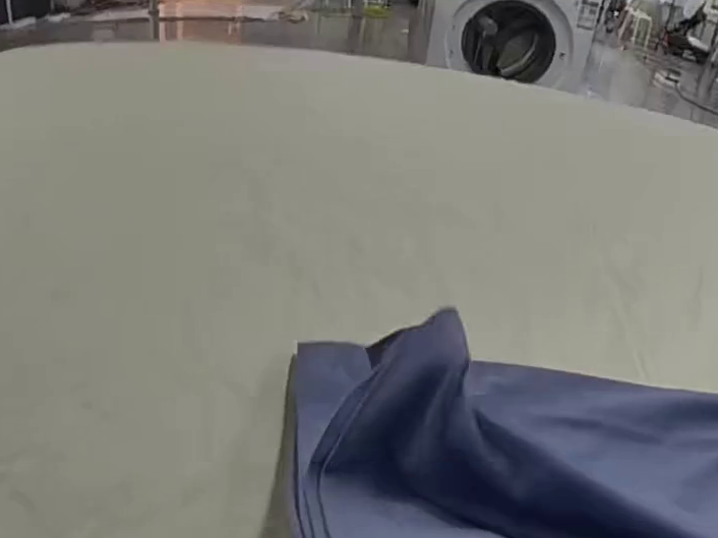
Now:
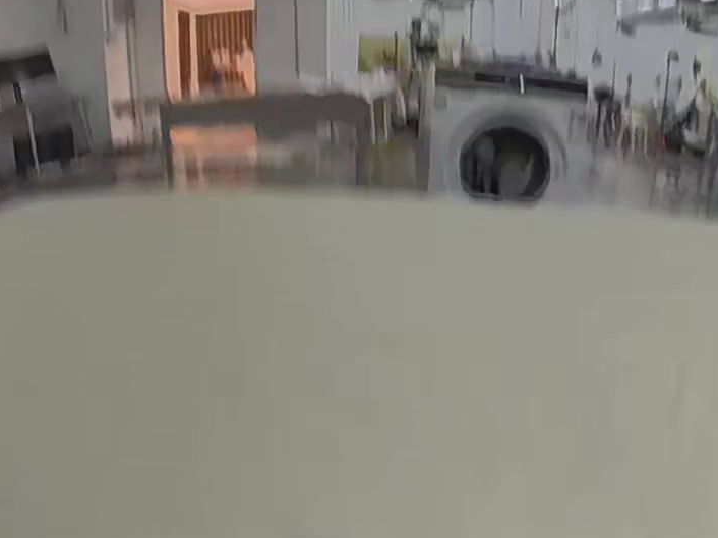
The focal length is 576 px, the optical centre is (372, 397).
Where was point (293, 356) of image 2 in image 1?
[311, 215]
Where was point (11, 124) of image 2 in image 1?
out of view
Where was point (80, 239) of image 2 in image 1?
[73, 90]
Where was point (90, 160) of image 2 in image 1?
[66, 13]
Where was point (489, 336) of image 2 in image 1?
[508, 212]
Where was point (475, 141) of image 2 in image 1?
[479, 15]
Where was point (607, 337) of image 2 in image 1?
[621, 227]
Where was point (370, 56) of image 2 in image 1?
out of view
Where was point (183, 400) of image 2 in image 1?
[200, 254]
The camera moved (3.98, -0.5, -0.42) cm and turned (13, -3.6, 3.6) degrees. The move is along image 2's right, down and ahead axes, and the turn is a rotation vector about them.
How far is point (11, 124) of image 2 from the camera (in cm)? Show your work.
Match in image 1: out of view, so can't triangulate
Depth ≈ 468.5 cm
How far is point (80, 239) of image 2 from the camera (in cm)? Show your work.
Match in image 1: (73, 90)
Lens distortion: too large to triangulate
Depth ≈ 77.3 cm
